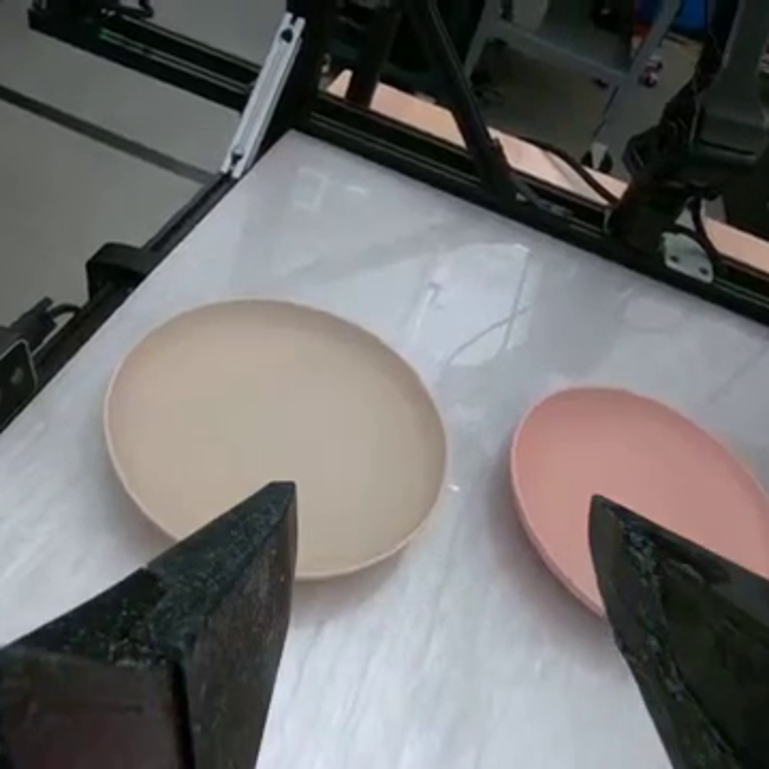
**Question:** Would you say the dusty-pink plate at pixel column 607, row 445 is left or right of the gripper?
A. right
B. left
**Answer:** A

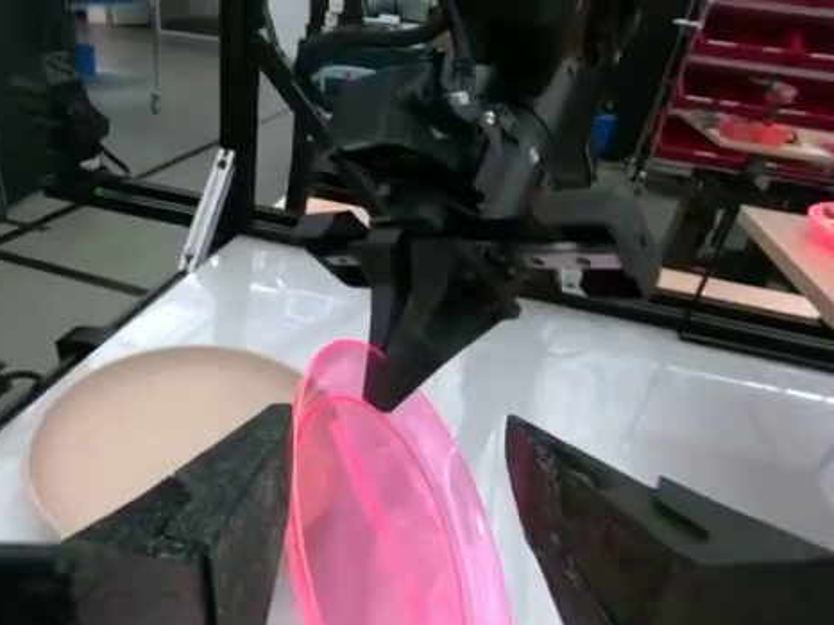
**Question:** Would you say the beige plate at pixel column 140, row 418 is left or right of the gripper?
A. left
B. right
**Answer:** A

